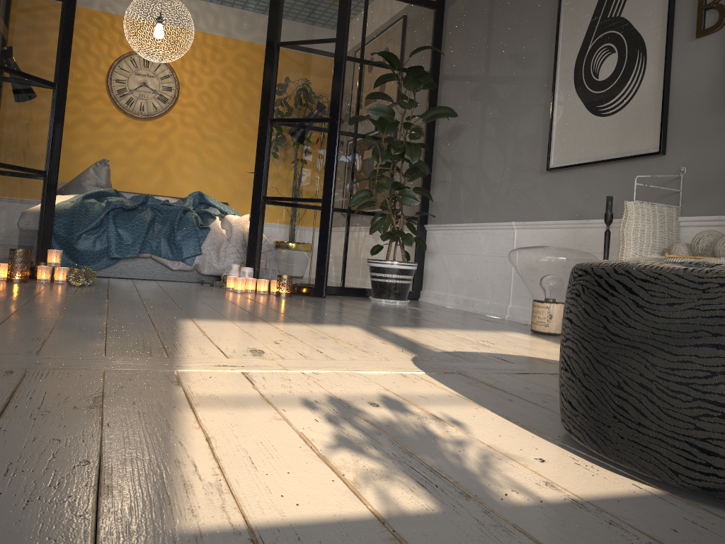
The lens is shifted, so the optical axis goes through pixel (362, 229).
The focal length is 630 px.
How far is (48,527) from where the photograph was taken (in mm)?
664

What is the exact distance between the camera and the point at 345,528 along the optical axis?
72 centimetres

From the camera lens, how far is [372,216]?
4791mm

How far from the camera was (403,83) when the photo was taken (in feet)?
14.2

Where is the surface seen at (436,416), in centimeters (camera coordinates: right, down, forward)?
(15, 38, 127)

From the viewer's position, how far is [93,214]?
4530 mm

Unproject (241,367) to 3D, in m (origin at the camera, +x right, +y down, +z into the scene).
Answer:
(-0.31, 0.35, 1.61)

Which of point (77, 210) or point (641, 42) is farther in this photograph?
point (77, 210)

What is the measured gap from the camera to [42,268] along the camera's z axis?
3.60 metres

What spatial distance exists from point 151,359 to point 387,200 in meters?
2.82

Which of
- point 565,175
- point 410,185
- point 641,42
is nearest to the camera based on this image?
point 641,42

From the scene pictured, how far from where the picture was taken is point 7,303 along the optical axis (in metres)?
2.53

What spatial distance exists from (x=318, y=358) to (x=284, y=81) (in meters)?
2.98

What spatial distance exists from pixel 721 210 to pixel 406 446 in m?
2.11

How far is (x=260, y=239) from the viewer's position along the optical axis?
4.42 metres

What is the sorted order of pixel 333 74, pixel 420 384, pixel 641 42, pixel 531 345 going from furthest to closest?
pixel 333 74, pixel 641 42, pixel 531 345, pixel 420 384

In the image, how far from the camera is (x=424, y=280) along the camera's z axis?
4.91m

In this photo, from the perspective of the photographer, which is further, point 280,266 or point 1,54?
point 280,266

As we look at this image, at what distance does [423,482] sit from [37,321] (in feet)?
5.61

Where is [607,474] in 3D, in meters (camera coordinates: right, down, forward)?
(0.39, 0.39, 0.99)

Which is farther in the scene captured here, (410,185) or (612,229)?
(410,185)

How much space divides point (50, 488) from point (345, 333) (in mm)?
1742

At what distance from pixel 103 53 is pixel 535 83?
4749 mm
